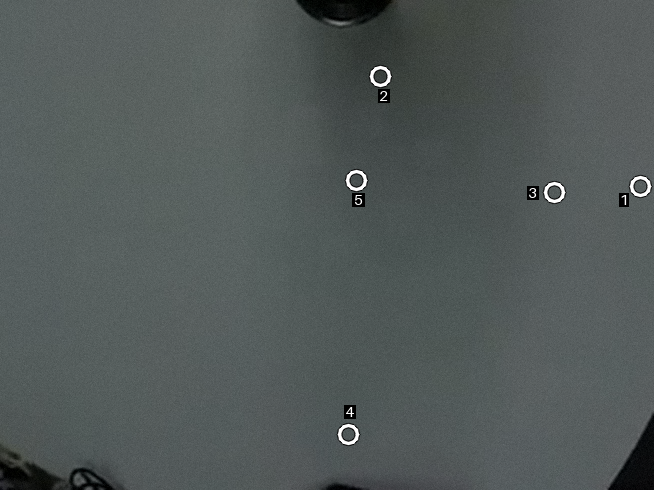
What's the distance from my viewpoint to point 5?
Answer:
6 inches, roughly.
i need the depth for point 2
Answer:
It's about 6 inches away.
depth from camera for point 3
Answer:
The depth is 6 inches.
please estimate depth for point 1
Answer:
That's 6 inches.
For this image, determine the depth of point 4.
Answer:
The camera is 8 inches from point 4.
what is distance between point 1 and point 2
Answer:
approx 5 inches
